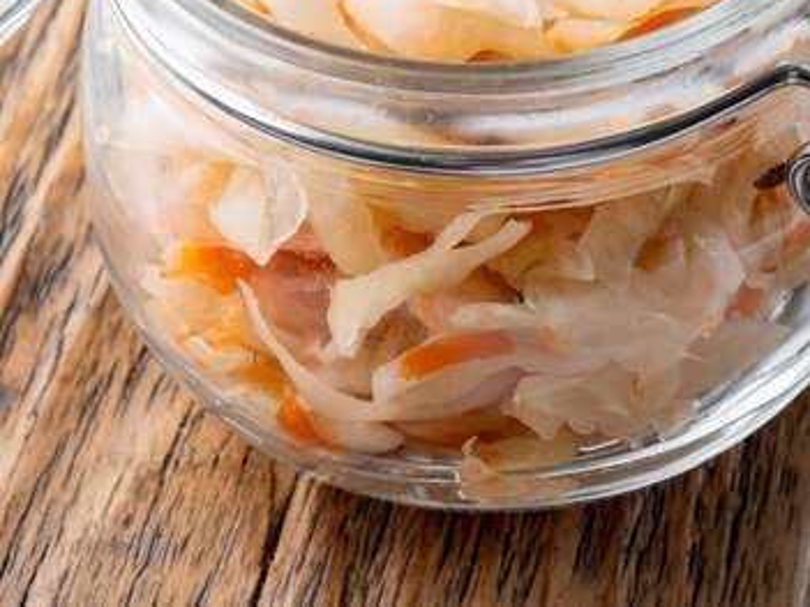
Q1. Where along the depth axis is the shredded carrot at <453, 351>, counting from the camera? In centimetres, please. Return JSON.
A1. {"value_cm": 38.5}

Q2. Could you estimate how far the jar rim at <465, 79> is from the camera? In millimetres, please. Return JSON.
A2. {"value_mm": 367}

